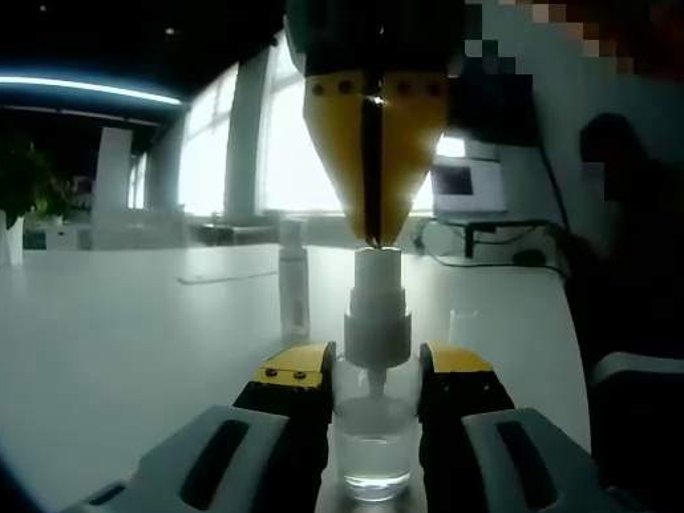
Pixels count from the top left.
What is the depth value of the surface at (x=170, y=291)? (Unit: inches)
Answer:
17 inches
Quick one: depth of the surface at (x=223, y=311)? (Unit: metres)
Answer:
0.35 metres
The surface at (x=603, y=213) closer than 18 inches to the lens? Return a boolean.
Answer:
false
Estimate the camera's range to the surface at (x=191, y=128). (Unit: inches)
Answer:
128 inches
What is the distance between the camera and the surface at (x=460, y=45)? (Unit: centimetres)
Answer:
7 centimetres
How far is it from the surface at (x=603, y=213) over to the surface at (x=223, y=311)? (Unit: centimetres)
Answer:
115 centimetres
